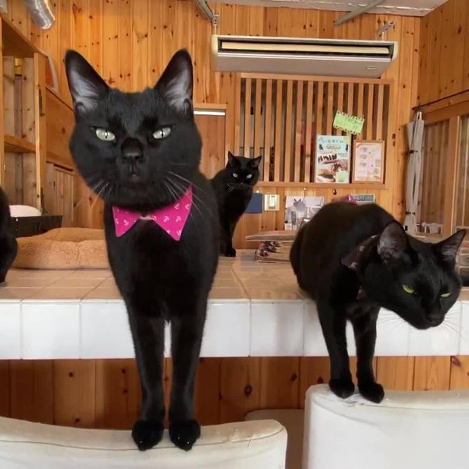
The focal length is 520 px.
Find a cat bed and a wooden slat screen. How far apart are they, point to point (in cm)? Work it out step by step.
Cat bed: pixel (63, 250), depth ~ 150.9 cm
Wooden slat screen: pixel (302, 118), depth ~ 369.7 cm
Gap across the image ~ 133.8 cm
Depth gap = 369.7 - 150.9 = 218.8 cm
Straight-line distance = sqrt(gap across the image**2 + depth gap**2) = sqrt(133.8**2 + 218.8**2) = 256.5 cm
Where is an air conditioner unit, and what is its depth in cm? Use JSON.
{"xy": [301, 56], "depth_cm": 327.7}
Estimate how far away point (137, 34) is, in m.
3.546
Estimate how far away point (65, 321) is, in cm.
112.3
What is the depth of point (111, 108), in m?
0.868
